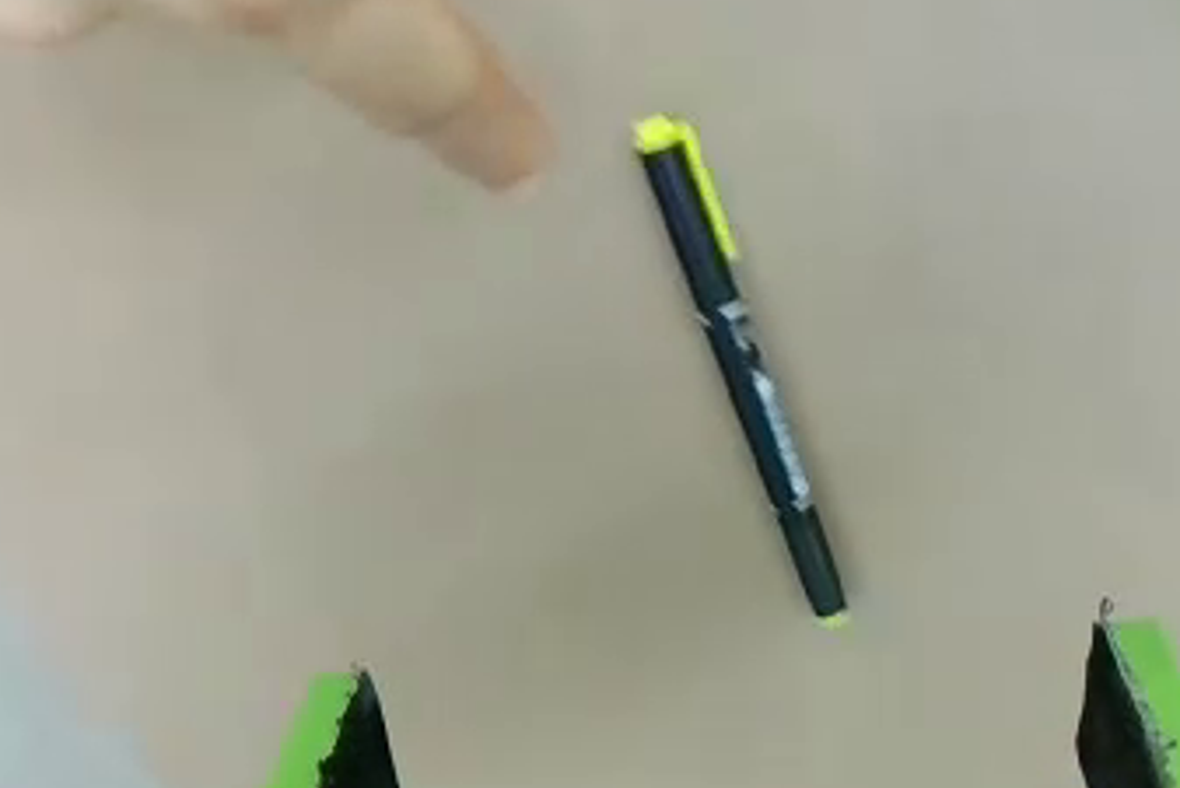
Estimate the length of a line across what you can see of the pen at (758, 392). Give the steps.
Actual span ≈ 13.4 cm
Opposite edges: (657, 118), (842, 617)
Apparent span = √((842 - 657)² + (617 - 118)²) = 532 px
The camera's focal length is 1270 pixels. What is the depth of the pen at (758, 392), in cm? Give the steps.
Depth = focal length × actual span / apparent span = 1270 × 13.4 / 532 = 32.0 cm
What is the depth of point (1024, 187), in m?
0.30
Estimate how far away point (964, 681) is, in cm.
32.4
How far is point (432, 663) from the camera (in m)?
0.33
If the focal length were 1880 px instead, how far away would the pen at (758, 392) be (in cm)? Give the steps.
Depth = focal length × actual span / apparent span = 1880 × 13.4 / 532 = 47.4 cm
